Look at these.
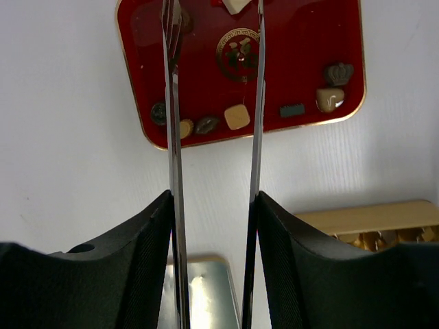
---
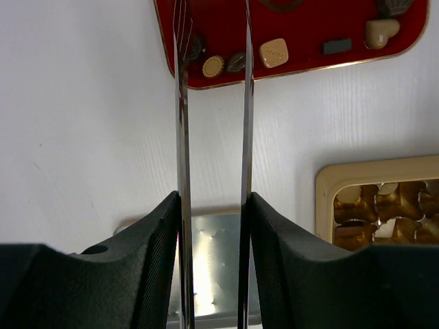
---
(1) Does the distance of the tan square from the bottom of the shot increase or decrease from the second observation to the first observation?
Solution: Decrease
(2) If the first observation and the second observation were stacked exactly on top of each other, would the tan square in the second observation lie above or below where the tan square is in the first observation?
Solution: Above
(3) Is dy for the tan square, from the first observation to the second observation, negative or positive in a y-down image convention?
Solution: Negative
